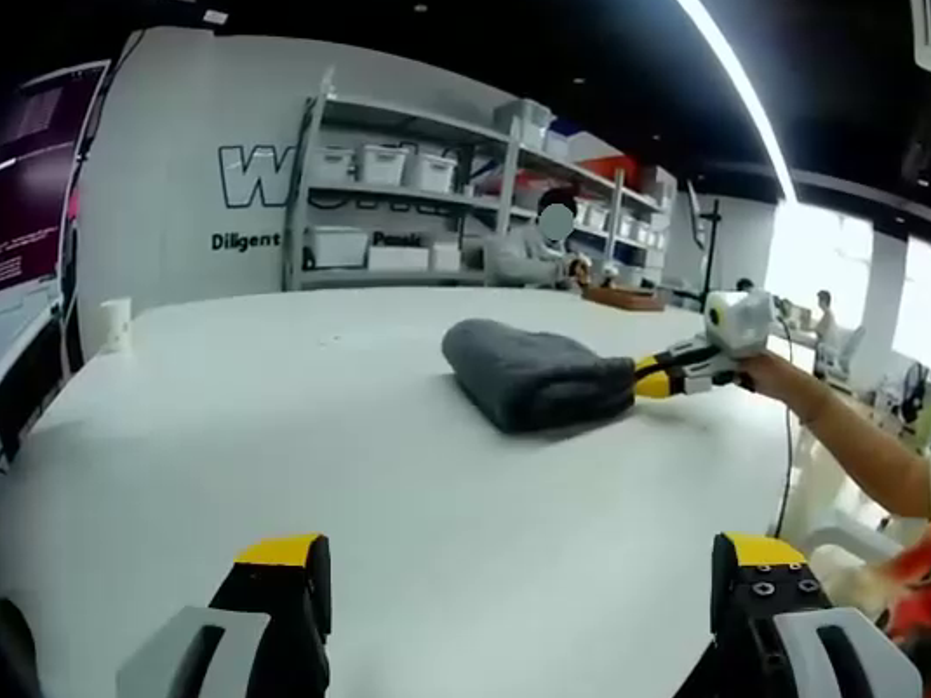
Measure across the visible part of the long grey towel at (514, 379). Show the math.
True size ~ 20.2 cm
Edges: (451, 366), (630, 404)
Size in the image = sqrt((630 - 451)**2 + (404 - 366)**2) = 183 px
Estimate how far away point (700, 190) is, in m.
5.038
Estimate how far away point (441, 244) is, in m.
2.705
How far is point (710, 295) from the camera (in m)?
0.389
